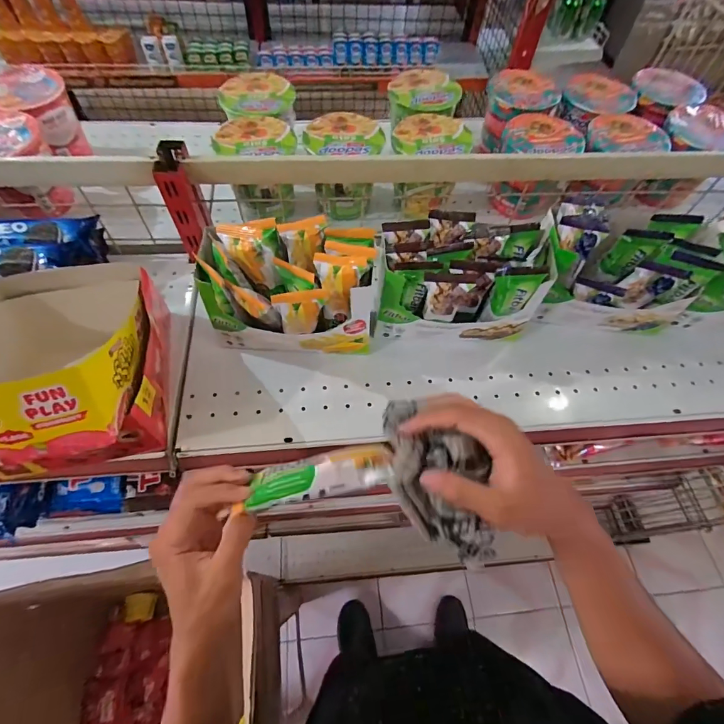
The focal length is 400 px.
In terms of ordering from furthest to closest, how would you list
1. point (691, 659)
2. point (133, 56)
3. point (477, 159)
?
point (133, 56) → point (477, 159) → point (691, 659)

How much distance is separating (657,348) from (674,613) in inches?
59.67

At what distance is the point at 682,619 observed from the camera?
1421 millimetres

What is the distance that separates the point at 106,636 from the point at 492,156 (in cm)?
111.8

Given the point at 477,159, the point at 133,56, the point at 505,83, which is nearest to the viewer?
the point at 477,159

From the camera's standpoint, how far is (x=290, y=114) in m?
0.588

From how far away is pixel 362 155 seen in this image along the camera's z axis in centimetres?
51.7

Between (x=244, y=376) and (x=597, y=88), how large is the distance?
671mm

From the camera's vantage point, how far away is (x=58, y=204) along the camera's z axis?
0.570 metres

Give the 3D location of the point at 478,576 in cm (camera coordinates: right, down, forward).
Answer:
(38.5, 70.9, 130.7)

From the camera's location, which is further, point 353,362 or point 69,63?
point 69,63

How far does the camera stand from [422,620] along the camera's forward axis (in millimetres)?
1267

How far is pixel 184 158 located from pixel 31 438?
13.34 inches

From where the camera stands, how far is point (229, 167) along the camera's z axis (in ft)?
1.620

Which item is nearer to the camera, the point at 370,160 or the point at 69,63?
the point at 370,160

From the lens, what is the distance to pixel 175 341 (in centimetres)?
48.4

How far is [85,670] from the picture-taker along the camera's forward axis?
2.493ft

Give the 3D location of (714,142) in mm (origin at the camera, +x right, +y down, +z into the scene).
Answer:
(495, -309, 555)

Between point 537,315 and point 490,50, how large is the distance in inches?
59.76

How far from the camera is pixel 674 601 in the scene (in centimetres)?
143.4

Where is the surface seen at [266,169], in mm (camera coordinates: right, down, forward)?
(-125, -250, 514)

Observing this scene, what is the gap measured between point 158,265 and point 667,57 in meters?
1.050

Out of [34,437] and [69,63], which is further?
[69,63]
